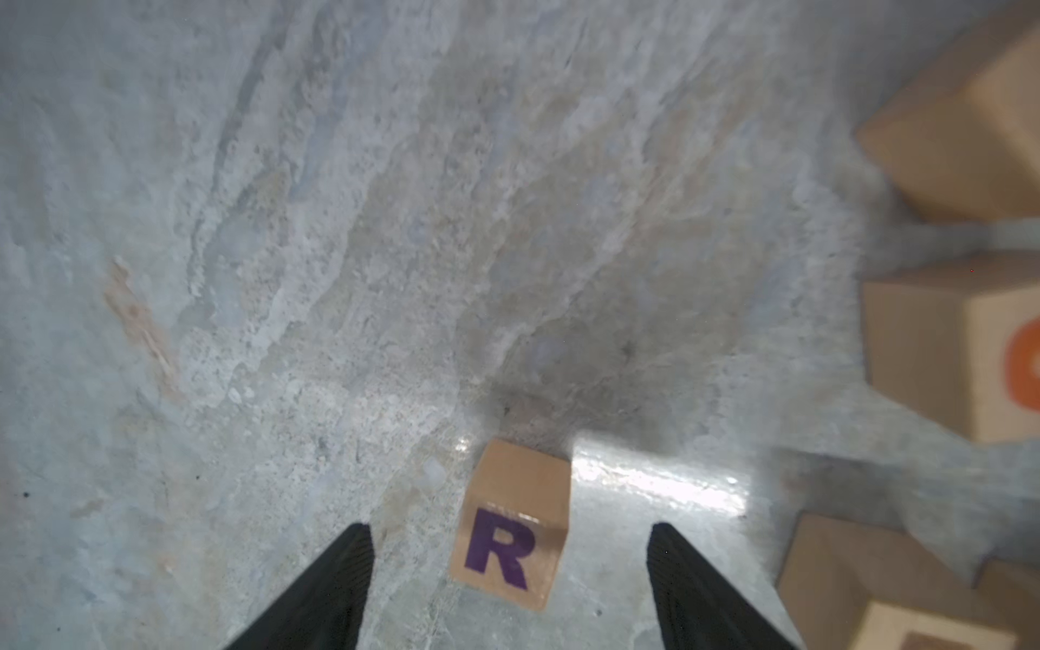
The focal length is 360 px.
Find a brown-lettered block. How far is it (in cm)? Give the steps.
Location: (514, 522)
Edge pixels: (462, 508), (565, 539)
Size in pixels = sqrt((565 - 462)^2 + (539 - 508)^2) = 108 px
Actual size ≈ 2.9 cm
Distance = focal length * actual size / size in pixels = 360 * 2.9 / 108 = 9.7 cm
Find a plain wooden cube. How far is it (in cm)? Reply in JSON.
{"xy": [918, 339], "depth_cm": 8.1}
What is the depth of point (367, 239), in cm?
12.1
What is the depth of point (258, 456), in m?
0.15
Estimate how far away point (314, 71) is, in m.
0.11
